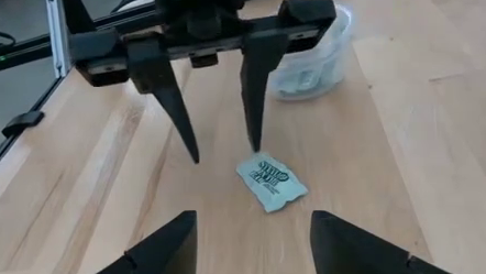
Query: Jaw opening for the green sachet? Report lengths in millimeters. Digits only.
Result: 34
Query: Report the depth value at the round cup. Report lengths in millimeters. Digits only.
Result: 308
